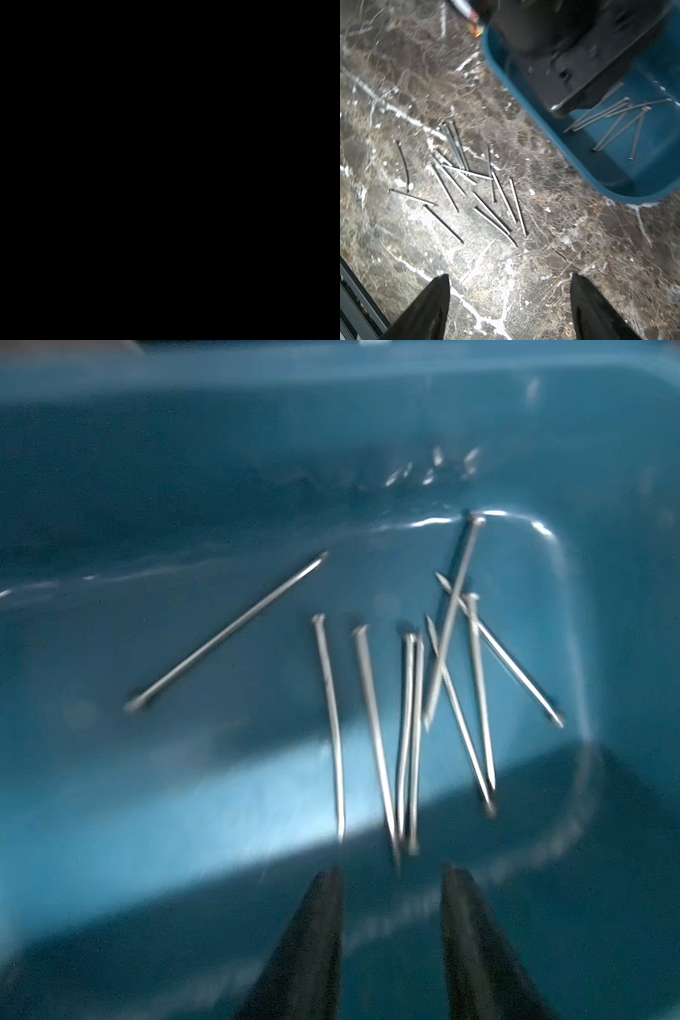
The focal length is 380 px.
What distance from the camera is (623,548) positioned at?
0.114 metres

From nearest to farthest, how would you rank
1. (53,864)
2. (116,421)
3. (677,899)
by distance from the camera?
1. (116,421)
2. (677,899)
3. (53,864)

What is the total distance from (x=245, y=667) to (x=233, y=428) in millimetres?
68

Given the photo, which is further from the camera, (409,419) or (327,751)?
(327,751)

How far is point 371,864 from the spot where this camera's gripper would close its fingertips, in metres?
0.050

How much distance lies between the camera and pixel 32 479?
83mm

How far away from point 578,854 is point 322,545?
145 millimetres

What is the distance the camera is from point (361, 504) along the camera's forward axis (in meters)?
0.125

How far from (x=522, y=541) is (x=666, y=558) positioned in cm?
4.7

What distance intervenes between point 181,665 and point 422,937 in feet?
0.396

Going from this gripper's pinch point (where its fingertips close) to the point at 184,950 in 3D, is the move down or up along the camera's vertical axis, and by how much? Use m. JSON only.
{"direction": "down", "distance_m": 0.036}

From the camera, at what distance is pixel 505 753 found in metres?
0.145

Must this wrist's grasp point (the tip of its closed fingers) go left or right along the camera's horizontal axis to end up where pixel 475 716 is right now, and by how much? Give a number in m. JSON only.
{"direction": "right", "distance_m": 0.039}

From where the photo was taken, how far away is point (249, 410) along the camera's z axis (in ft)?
0.240

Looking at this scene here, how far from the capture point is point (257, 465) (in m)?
0.093

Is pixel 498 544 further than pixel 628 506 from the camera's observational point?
Yes

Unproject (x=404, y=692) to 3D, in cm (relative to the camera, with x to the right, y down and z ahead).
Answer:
(2.4, 0.4, 13.7)

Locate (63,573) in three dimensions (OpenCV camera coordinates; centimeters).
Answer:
(-7.7, -2.9, 12.1)

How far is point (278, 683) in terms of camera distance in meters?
0.132

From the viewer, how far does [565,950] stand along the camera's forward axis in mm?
115

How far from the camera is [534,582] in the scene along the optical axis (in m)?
0.138

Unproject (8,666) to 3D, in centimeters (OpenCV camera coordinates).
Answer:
(-9.2, -0.4, 12.3)

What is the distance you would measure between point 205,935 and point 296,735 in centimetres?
6.9

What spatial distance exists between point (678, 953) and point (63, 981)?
18.3 cm

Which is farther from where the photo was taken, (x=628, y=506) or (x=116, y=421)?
(x=628, y=506)

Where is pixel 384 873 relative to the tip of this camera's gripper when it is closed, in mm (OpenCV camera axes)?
(4, 20, 48)

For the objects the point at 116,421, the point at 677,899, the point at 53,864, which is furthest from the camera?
the point at 53,864
